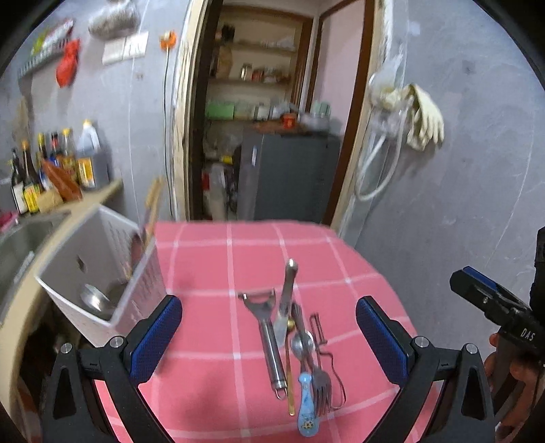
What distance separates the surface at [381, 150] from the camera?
28.0 in.
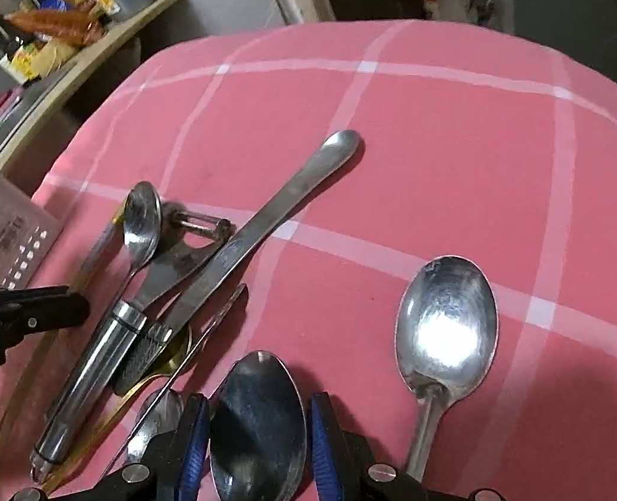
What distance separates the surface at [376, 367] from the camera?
4.3 in.
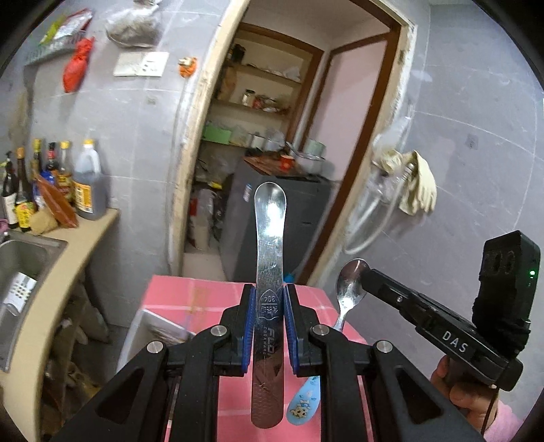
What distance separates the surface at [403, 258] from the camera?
28.1 in.
